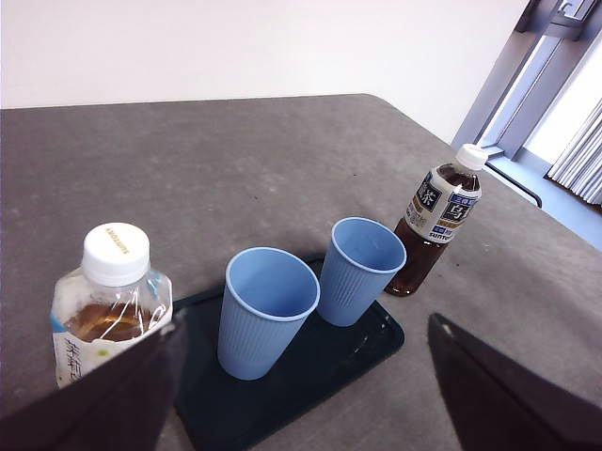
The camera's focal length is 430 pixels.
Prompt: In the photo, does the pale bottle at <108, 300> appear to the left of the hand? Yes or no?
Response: yes

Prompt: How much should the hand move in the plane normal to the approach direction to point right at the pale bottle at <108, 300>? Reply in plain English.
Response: Aligning the claw with the pale bottle at <108, 300> in the end effector's frame takes 103 millimetres to the left and 41 millimetres down.

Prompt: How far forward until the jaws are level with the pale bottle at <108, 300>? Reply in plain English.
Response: The remaining forward travel before the fingers are even with the pale bottle at <108, 300> is 87 millimetres.

